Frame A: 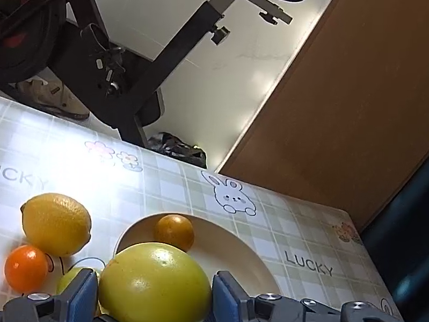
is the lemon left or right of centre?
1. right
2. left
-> 2
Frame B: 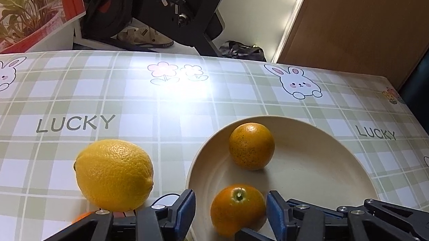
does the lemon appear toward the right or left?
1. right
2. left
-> 2
